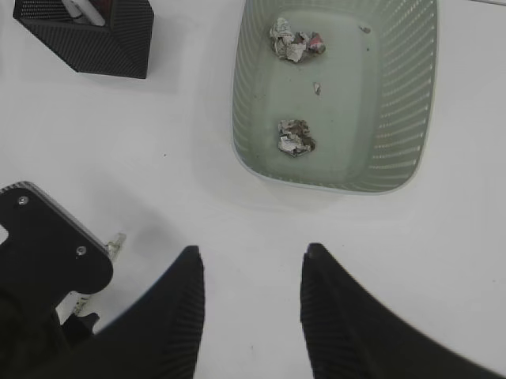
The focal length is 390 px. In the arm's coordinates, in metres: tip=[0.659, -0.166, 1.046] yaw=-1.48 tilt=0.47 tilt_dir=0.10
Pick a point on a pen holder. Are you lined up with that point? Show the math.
Pen holder: at (113, 49)
Going straight down, the gripper lands at: (246, 211)
Offset right in the picture ≈ -0.111 m
Offset up in the picture ≈ 0.139 m
Picture right, in the arm's axes = (cos(yaw), sin(yaw)) = (cos(-1.48), sin(-1.48)) = (0.091, -0.996)
Picture up, in the arm's axes = (-sin(yaw), cos(yaw)) = (0.996, 0.091)
Move = offset right · picture right + offset up · picture up = -0.111 · (0.091, -0.996) + 0.139 · (0.996, 0.091) = (0.128, 0.123) m
Goal = tip + move = (0.659, -0.166) + (0.128, 0.123) = (0.787, -0.043) m
Length of the move = √(0.128² + 0.123²) = 0.178 m
Lined up (within 0.02 m)? 0.178 ≥ 0.02, so no
